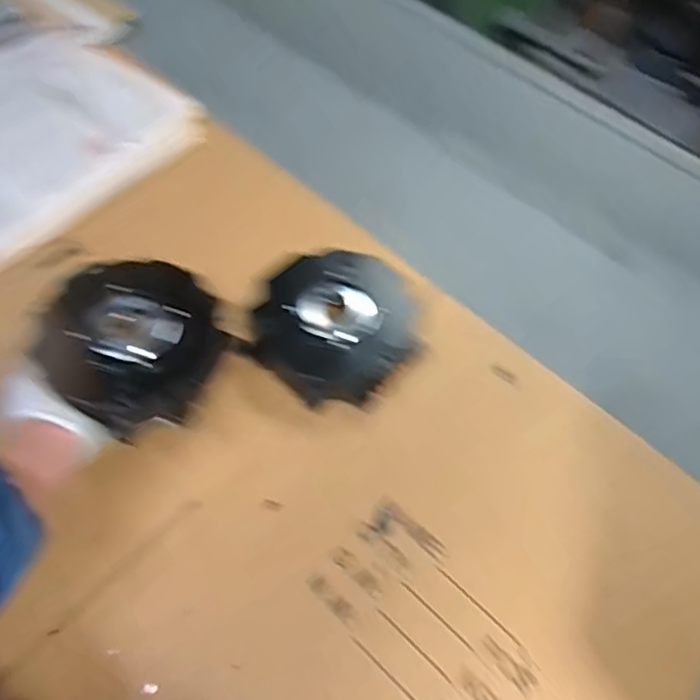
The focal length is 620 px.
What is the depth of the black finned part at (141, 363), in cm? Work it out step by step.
Opposite edges: (190, 272), (82, 415)
Real size ≈ 16.8 cm
Size in pixels = √((190 - 82)² + (415 - 272)²) = 179 px
Depth = focal length · real size / size in pixels = 620 · 16.8 / 179 = 58.2 cm
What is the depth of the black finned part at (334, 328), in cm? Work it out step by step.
Opposite edges: (248, 346), (420, 346)
Real size ≈ 18.6 cm
Size in pixels = 420 - 248 = 172 px
Depth = focal length · real size / size in pixels = 620 · 18.6 / 172 = 67.0 cm
